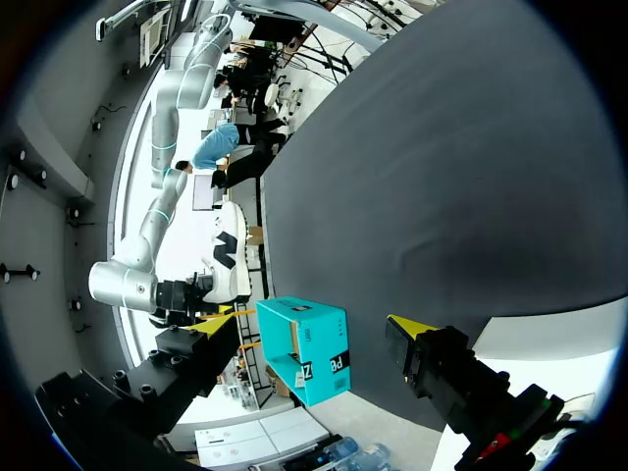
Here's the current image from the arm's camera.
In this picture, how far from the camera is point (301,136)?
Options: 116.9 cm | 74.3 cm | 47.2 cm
74.3 cm
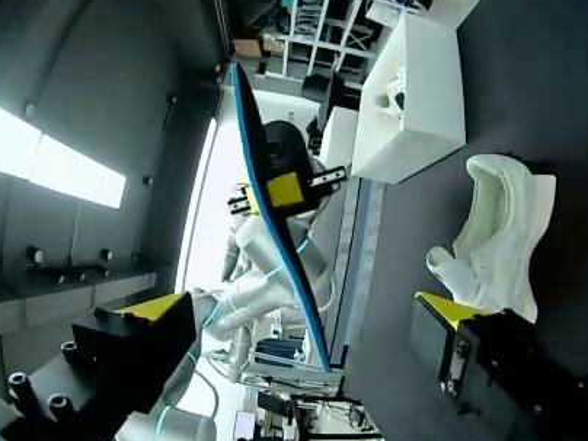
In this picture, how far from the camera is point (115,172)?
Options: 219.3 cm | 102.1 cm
219.3 cm
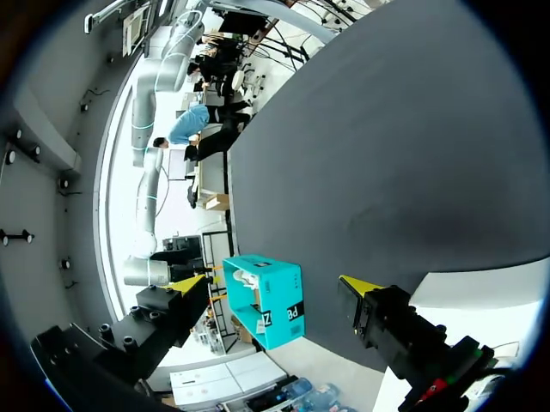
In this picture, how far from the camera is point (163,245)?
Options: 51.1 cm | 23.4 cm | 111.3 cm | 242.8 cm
242.8 cm
